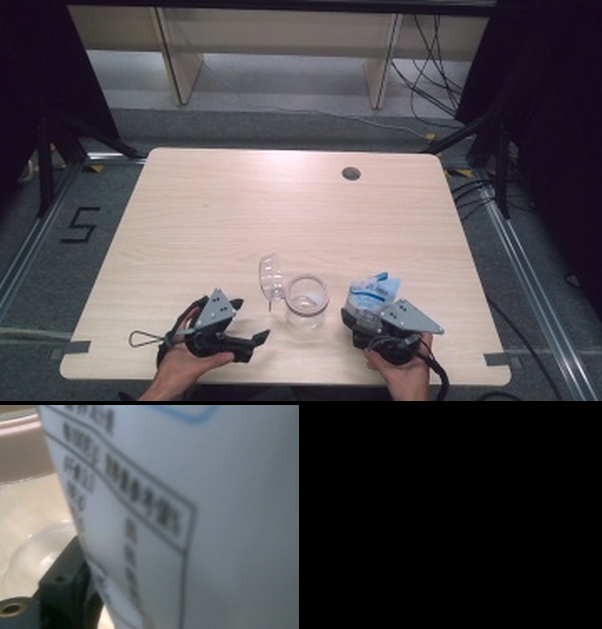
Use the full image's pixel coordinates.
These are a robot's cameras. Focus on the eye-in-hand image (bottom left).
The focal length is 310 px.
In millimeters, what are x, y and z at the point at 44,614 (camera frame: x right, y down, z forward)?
(-24, 23, 72)

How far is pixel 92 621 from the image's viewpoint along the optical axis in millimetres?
78

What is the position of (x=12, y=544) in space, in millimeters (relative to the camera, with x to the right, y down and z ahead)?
(-58, 12, 131)

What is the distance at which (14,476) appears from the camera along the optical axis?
0.10m

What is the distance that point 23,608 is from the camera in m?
0.07

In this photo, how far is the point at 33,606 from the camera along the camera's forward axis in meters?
0.07

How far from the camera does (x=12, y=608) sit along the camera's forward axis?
0.230 feet

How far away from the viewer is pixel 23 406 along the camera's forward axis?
15.4cm

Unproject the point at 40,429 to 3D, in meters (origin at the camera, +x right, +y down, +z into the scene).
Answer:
(-0.034, -0.028, 0.100)

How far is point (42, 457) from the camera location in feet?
0.34

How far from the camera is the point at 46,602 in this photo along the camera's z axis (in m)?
0.07

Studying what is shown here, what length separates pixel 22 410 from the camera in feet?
0.51
